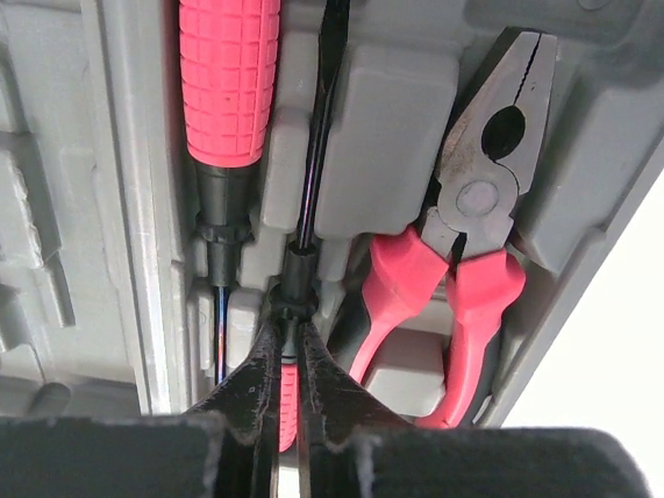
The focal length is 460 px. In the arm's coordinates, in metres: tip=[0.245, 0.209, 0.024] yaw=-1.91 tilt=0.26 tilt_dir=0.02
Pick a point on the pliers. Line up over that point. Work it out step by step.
Pliers: pixel (486, 163)
Going straight down, the gripper lands at: (289, 330)
Gap right in the picture: about 0.048 m
Gap up in the picture: about 0.060 m
Picture right, in the arm's axes = (cos(yaw), sin(yaw)) = (cos(-1.91), sin(-1.91)) = (-0.333, -0.943)
Picture up, in the arm's axes = (-sin(yaw), cos(yaw)) = (0.943, -0.333)
Move = gap right * picture right + gap up * picture up = 0.048 * (-0.333, -0.943) + 0.060 * (0.943, -0.333) = (0.041, -0.065) m
Target = tip + move = (0.245, 0.209) + (0.041, -0.065) = (0.286, 0.144) m
Length of the move = sqrt(0.041^2 + (-0.065)^2) = 0.077 m
Lined up already (within 0.02 m)? 0.077 >= 0.02, so no
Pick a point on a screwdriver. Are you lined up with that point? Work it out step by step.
Screwdriver: pixel (228, 37)
Going straight down, the gripper lands at: (289, 330)
Gap right in the picture: about -0.013 m
Gap up in the picture: about 0.087 m
Picture right, in the arm's axes = (cos(yaw), sin(yaw)) = (cos(-1.91), sin(-1.91)) = (-0.333, -0.943)
Picture up, in the arm's axes = (-sin(yaw), cos(yaw)) = (0.943, -0.333)
Move = gap right * picture right + gap up * picture up = -0.013 * (-0.333, -0.943) + 0.087 * (0.943, -0.333) = (0.086, -0.017) m
Target = tip + move = (0.245, 0.209) + (0.086, -0.017) = (0.331, 0.192) m
Length of the move = sqrt(0.086^2 + (-0.017)^2) = 0.088 m
Lined up (within 0.02 m)? 0.088 >= 0.02, so no
